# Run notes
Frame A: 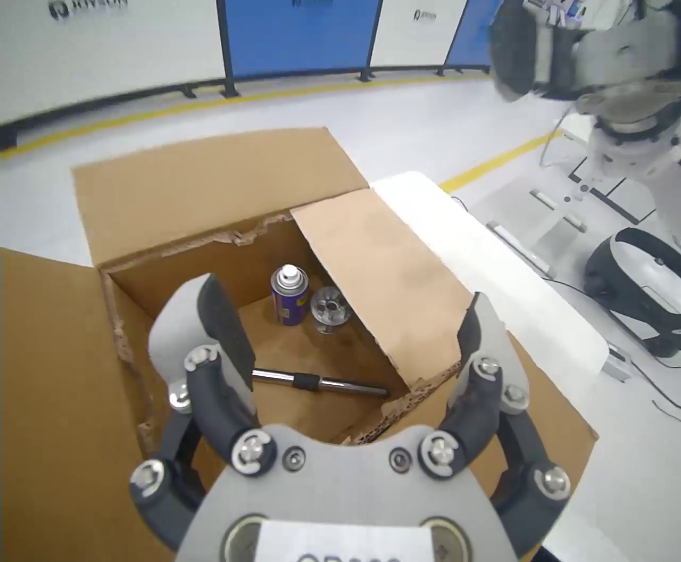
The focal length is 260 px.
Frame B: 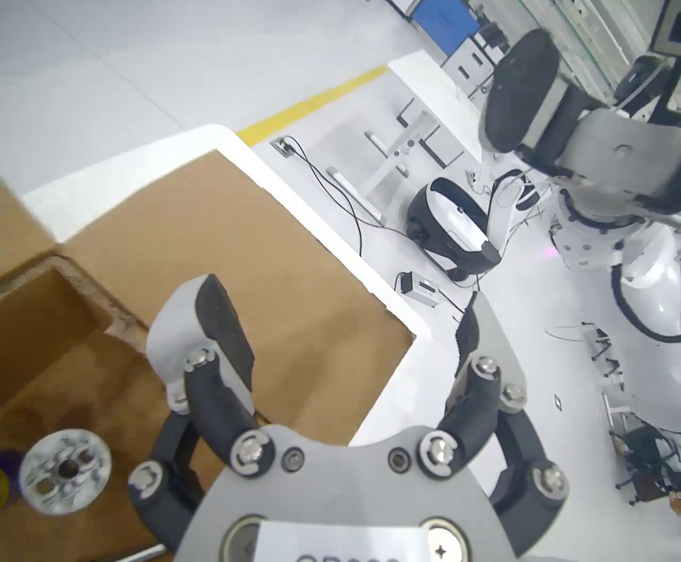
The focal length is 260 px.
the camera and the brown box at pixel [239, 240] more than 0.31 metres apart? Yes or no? no
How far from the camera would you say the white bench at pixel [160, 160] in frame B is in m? That's 0.35 metres.
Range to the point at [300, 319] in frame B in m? Roughly 0.18 metres.
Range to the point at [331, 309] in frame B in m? About 0.20 metres.
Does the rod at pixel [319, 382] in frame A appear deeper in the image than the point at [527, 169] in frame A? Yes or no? no
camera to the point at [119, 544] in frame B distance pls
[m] Depth: 0.19 metres.
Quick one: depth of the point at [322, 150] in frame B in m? 1.57 metres.
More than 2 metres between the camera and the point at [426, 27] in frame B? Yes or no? yes
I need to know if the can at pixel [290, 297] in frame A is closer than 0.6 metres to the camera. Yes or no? yes
